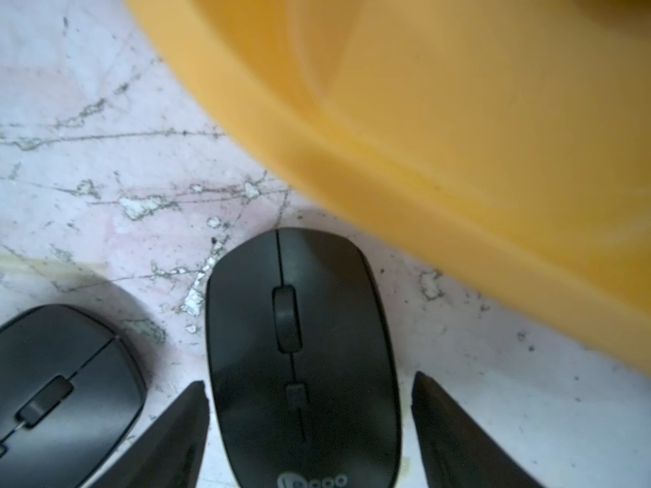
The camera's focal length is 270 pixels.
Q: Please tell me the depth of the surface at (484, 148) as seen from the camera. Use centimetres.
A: 8.9
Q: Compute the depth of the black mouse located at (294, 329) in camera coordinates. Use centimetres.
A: 8.4
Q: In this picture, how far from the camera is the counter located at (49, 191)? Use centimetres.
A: 9.2
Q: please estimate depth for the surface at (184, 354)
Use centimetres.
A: 10.6
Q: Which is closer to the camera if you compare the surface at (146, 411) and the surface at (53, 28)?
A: surface at (53, 28)
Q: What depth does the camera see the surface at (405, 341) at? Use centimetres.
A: 10.7
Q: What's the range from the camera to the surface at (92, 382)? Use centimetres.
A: 8.7
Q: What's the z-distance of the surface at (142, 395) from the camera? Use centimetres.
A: 9.4
